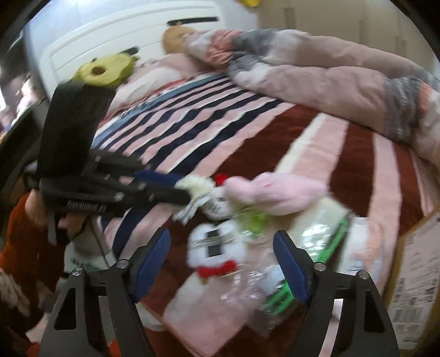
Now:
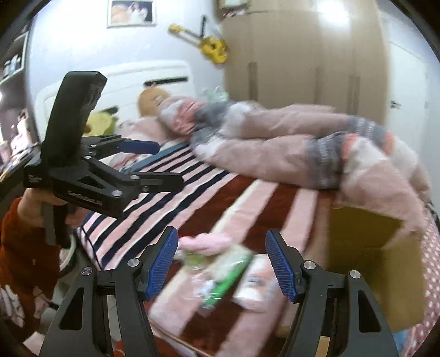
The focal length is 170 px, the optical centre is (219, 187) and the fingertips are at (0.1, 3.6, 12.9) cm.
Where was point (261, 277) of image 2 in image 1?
[365, 261]
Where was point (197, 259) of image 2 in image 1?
[258, 221]
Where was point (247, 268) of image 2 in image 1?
[345, 243]
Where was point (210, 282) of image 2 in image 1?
[279, 268]
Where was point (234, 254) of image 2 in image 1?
[323, 213]
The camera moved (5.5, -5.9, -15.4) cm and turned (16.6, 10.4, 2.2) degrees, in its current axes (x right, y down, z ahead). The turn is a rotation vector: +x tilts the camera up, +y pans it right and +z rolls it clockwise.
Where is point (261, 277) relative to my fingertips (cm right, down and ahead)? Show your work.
In image 1: (365, 261)
Lens distortion: too large to triangulate
Estimated depth ≈ 26.0 cm
Right of the camera ≈ 7.4 cm
Down from the camera ≈ 15.7 cm
Offset = (right, down, depth) − fingertips = (7.4, 15.7, 26.0) − (0.1, 3.6, 12.9) = (7.3, 12.1, 13.1) cm
Between the fingers? no
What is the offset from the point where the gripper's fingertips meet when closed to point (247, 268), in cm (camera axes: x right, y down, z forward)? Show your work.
In image 1: (345, 243)
Lens distortion: too large to triangulate
Estimated depth ≈ 28.5 cm
Right of the camera ≈ 5.2 cm
Down from the camera ≈ 15.0 cm
Offset = (right, down, depth) − fingertips = (5.2, 15.0, 28.5) − (0.1, 3.6, 12.9) = (5.1, 11.4, 15.6) cm
Between the fingers? no
